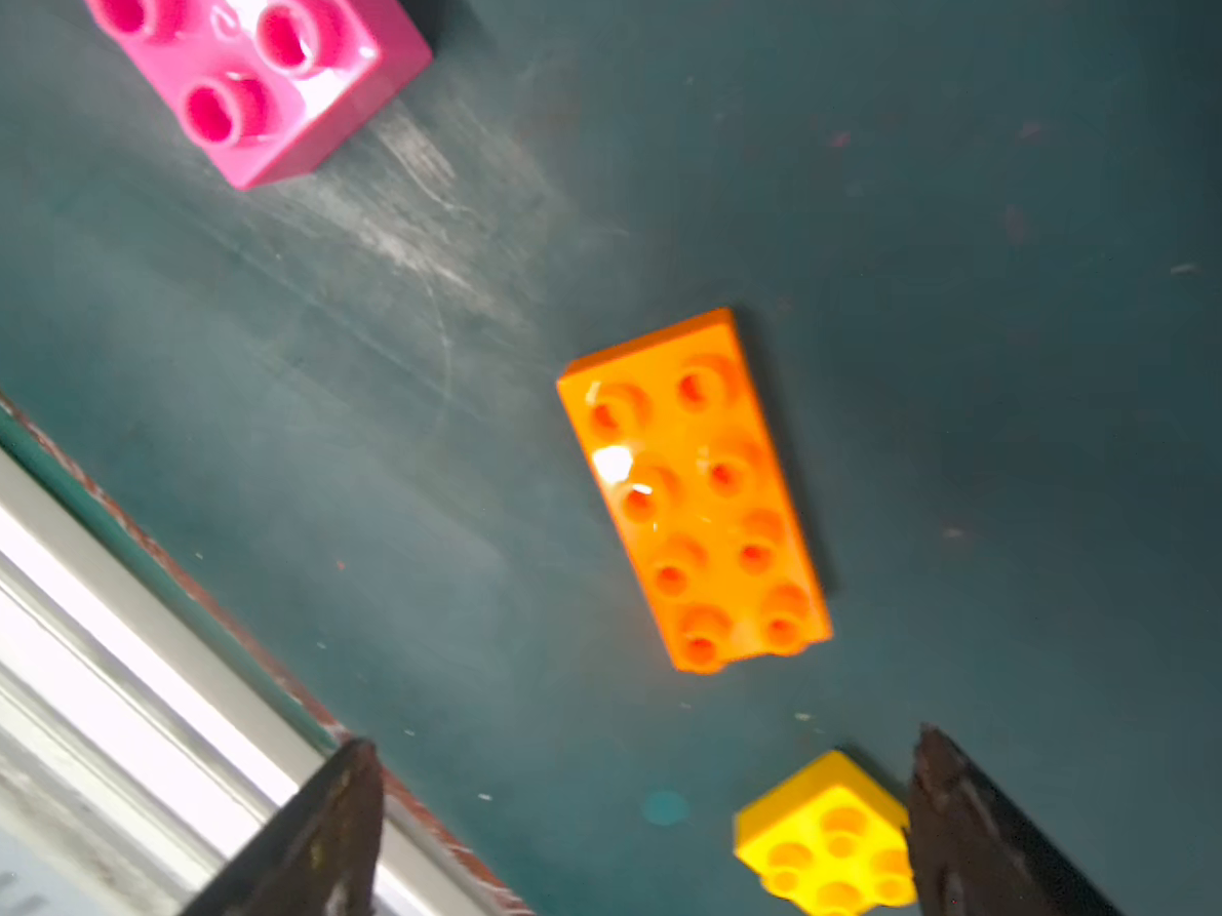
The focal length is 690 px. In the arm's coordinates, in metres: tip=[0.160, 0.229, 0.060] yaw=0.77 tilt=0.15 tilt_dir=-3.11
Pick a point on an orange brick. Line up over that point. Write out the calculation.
Orange brick: pixel (694, 489)
Where the gripper would land: (664, 608)
Gap right in the picture: about 0.005 m
Gap up in the picture: about 0.023 m
Picture right, in the arm's axes = (cos(yaw), sin(yaw)) = (cos(0.77), sin(0.77)) = (0.718, 0.696)
Picture up, in the arm's axes = (-sin(yaw), cos(yaw)) = (-0.696, 0.718)
Move = gap right * picture right + gap up * picture up = 0.005 * (0.718, 0.696) + 0.023 * (-0.696, 0.718) = (-0.012, 0.020) m
Goal = tip + move = (0.160, 0.229) + (-0.012, 0.020) = (0.148, 0.249) m
Distance to move = sqrt((-0.012)^2 + 0.020^2) = 0.023 m
Lined up to begin with (within 0.02 m)? 0.023 >= 0.02, so no
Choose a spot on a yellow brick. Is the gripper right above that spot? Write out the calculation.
Yellow brick: pixel (829, 840)
Where the gripper would land: (664, 608)
Gap right in the picture: about 0.038 m
Gap up in the picture: about -0.059 m
Picture right, in the arm's axes = (cos(yaw), sin(yaw)) = (cos(0.77), sin(0.77)) = (0.718, 0.696)
Picture up, in the arm's axes = (-sin(yaw), cos(yaw)) = (-0.696, 0.718)
Move = gap right * picture right + gap up * picture up = 0.038 * (0.718, 0.696) + (-0.059) * (-0.696, 0.718) = (0.068, -0.016) m
Goal = tip + move = (0.160, 0.229) + (0.068, -0.016) = (0.228, 0.213) m
Distance to move = sqrt(0.068^2 + (-0.016)^2) = 0.070 m
Lined up (within 0.02 m)? 0.070 >= 0.02, so no
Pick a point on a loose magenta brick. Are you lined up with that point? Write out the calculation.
Loose magenta brick: pixel (258, 3)
Where the gripper would land: (664, 608)
Gap right in the picture: about -0.057 m
Gap up in the picture: about 0.095 m
Picture right, in the arm's axes = (cos(yaw), sin(yaw)) = (cos(0.77), sin(0.77)) = (0.718, 0.696)
Picture up, in the arm's axes = (-sin(yaw), cos(yaw)) = (-0.696, 0.718)
Move = gap right * picture right + gap up * picture up = -0.057 * (0.718, 0.696) + 0.095 * (-0.696, 0.718) = (-0.107, 0.029) m
Goal = tip + move = (0.160, 0.229) + (-0.107, 0.029) = (0.053, 0.258) m
Distance to move = sqrt((-0.107)^2 + 0.029^2) = 0.111 m
Lined up (within 0.02 m)? 0.111 >= 0.02, so no
